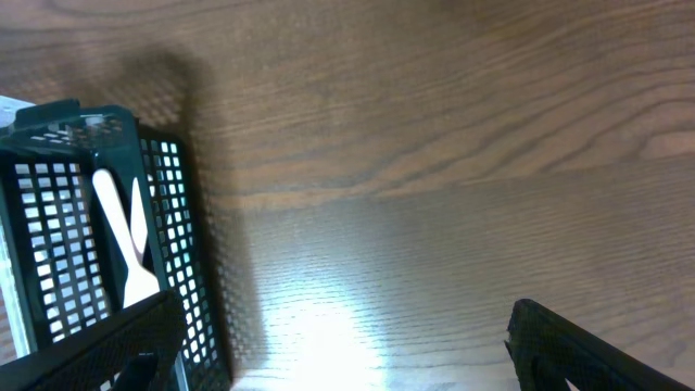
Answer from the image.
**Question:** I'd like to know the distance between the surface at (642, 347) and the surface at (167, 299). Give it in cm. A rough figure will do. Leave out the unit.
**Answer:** 38

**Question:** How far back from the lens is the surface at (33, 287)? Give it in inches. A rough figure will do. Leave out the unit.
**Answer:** 11

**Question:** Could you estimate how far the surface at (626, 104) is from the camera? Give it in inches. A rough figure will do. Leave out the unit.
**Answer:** 11

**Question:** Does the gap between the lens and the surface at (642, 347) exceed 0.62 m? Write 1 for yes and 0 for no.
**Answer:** 0

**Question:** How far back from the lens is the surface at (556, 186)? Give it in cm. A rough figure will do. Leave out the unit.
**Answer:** 30

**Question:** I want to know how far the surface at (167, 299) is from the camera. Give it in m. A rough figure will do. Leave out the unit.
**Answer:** 0.09

